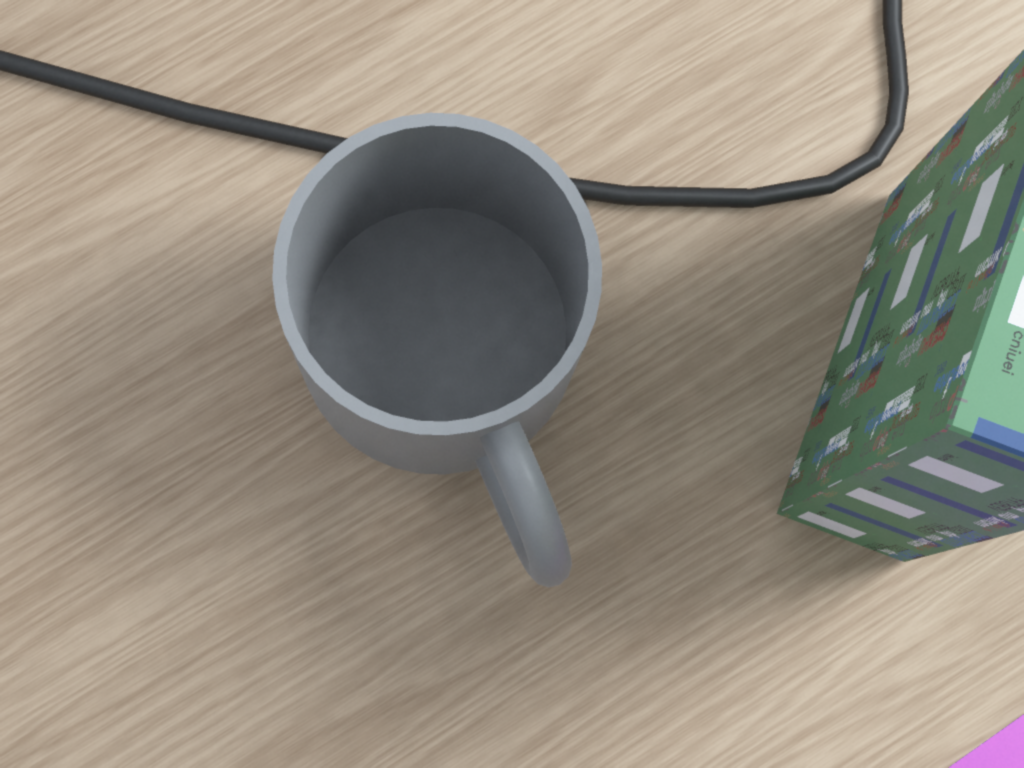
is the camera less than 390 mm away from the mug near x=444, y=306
No

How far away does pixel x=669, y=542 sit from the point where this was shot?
~501 mm

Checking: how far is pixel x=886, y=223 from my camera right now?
~502 mm

